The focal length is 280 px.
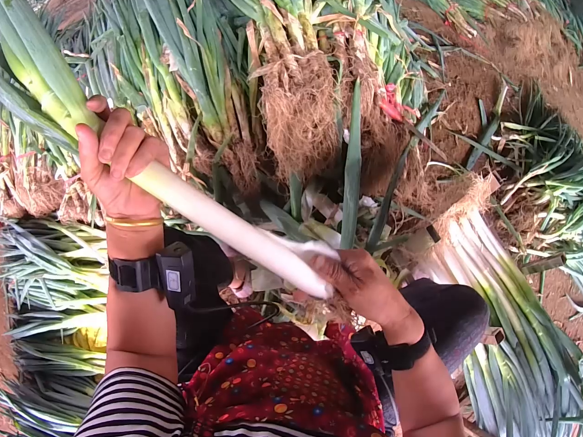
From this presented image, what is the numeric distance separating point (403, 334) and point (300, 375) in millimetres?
166

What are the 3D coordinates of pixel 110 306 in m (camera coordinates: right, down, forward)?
(-0.198, 0.100, 0.258)

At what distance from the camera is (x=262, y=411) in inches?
9.59

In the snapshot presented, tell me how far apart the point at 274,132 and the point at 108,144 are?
49.8cm

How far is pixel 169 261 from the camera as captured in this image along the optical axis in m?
0.255

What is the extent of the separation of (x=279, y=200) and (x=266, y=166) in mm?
107

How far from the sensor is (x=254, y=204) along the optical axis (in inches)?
31.78

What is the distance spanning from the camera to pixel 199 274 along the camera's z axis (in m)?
0.468

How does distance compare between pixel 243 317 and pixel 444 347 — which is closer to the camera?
pixel 444 347

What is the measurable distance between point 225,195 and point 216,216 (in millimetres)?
583

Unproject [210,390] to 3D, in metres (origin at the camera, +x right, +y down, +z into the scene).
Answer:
(-0.104, 0.242, 0.333)

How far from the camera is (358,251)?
0.298m

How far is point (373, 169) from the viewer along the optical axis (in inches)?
29.22

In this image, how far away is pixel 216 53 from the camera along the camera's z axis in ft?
2.265

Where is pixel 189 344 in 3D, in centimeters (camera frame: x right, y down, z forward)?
(-16.2, 20.8, 41.1)

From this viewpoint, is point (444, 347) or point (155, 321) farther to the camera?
point (444, 347)

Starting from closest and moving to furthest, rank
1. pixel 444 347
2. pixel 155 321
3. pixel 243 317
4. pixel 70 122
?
pixel 70 122, pixel 155 321, pixel 444 347, pixel 243 317

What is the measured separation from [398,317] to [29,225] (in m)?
1.342

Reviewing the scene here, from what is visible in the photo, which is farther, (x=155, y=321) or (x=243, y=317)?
(x=243, y=317)

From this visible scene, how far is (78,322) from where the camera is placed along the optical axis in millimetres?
810

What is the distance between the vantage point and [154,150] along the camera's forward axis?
0.214 m

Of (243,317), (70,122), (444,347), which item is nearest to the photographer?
(70,122)

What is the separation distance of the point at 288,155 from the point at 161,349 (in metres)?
0.541
